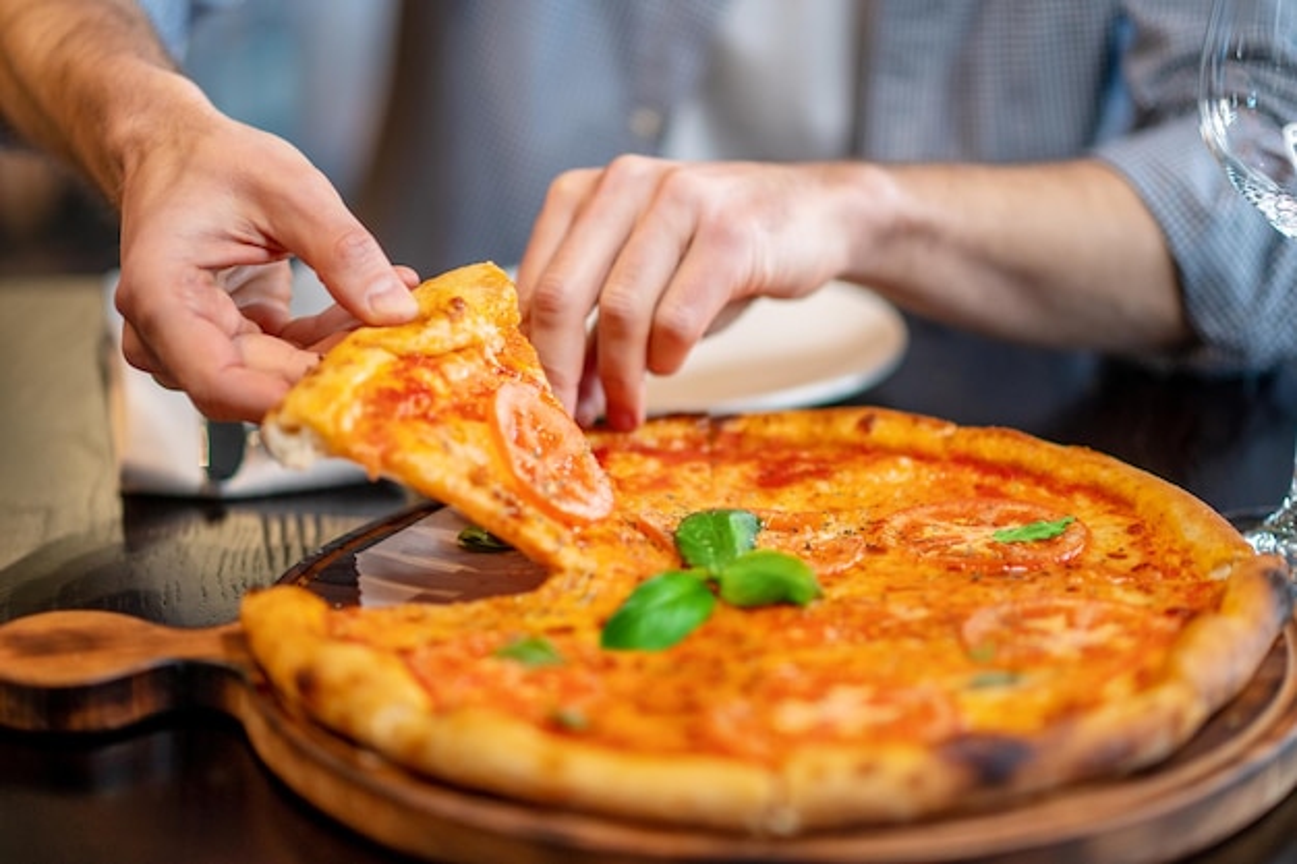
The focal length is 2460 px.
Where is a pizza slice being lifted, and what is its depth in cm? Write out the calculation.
Position in the image: (452, 417)
Opposite edges: (332, 351), (610, 500)
Size in pixels = √((610 - 332)² + (500 - 351)²) = 315 px
Real size ≈ 9.8 cm
Distance = focal length · real size / size in pixels = 2460 · 9.8 / 315 = 76.5 cm
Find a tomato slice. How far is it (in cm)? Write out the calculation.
Position in the image: (1063, 630)
Opposite edges: (962, 635), (1177, 628)
Size in pixels = √((1177 - 962)² + (635 - 628)²) = 215 px
Real size ≈ 6.0 cm
Distance = focal length · real size / size in pixels = 2460 · 6.0 / 215 = 68.7 cm
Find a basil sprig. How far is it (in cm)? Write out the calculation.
Position in the image: (705, 581)
Opposite edges: (601, 635), (794, 556)
Size in pixels = √((794 - 601)² + (635 - 556)²) = 209 px
Real size ≈ 6.0 cm
Distance = focal length · real size / size in pixels = 2460 · 6.0 / 209 = 70.6 cm
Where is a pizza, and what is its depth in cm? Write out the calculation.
Position in the image: (790, 622)
Opposite edges: (243, 622), (1287, 614)
Size in pixels = √((1287 - 243)² + (622 - 614)²) = 1044 px
Real size ≈ 29.0 cm
Distance = focal length · real size / size in pixels = 2460 · 29.0 / 1044 = 68.3 cm
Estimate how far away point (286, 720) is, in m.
0.67
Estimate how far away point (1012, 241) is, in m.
1.11
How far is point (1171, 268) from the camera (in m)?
1.13
